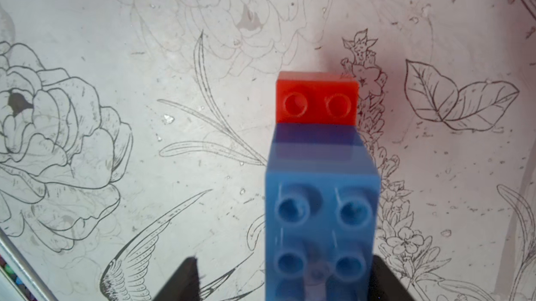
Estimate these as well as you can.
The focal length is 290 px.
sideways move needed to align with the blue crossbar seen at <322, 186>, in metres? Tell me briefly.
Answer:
About 0.010m right.
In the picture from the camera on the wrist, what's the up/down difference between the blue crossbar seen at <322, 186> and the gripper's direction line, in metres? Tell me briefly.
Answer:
Moving 0.036m up aligns it.
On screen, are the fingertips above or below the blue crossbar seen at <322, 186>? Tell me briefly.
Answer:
The fingertips appear below the blue crossbar seen at <322, 186> in the image.
